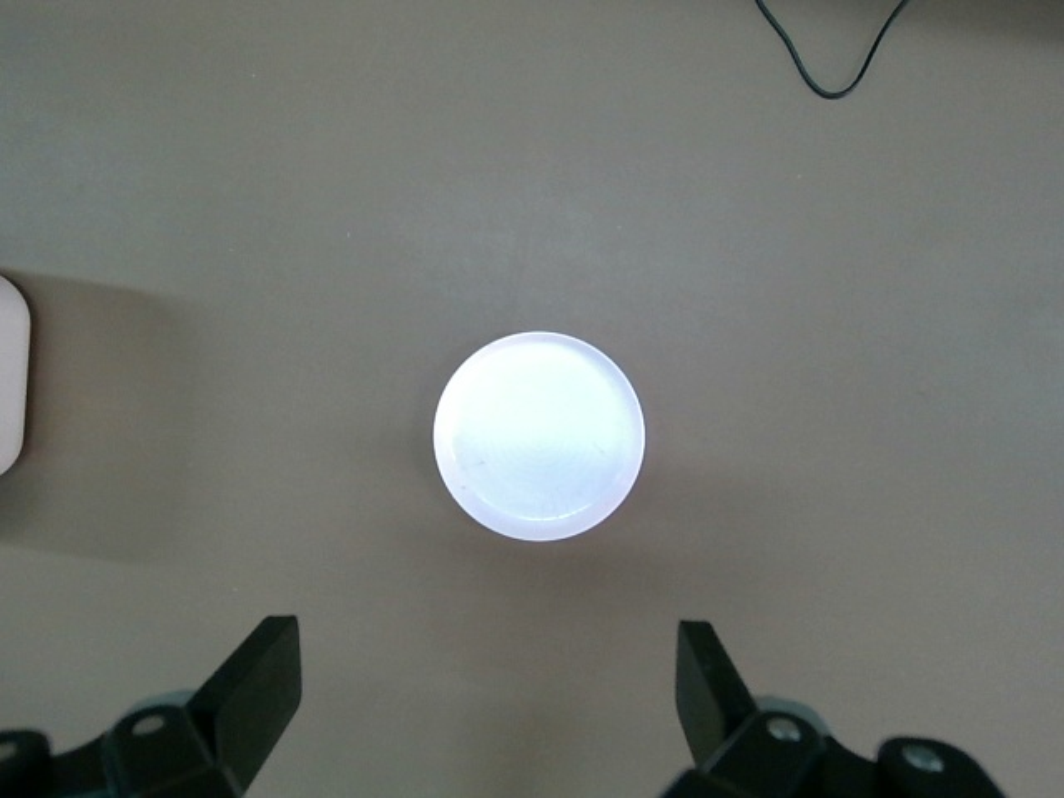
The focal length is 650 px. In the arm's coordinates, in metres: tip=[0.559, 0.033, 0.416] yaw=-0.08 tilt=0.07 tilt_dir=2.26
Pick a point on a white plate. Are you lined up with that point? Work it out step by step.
White plate: at (537, 436)
Spot straight below the gripper: (543, 438)
Offset right in the image ~ -0.005 m
Offset up in the image ~ 0.002 m
Image right, in the arm's axes = (cos(yaw), sin(yaw)) = (cos(-0.08), sin(-0.08)) = (0.997, -0.080)
Image up, in the arm's axes = (-sin(yaw), cos(yaw)) = (0.080, 0.997)
Move = offset right * image right + offset up * image up = -0.005 * (0.997, -0.080) + 0.002 * (0.080, 0.997) = (-0.005, 0.002) m
Target = tip + move = (0.559, 0.033) + (-0.005, 0.002) = (0.554, 0.035) m
Length of the move = sqrt((-0.005)**2 + 0.002**2) = 0.005 m
Lined up (within 0.02 m)? 0.005 < 0.02, so yes
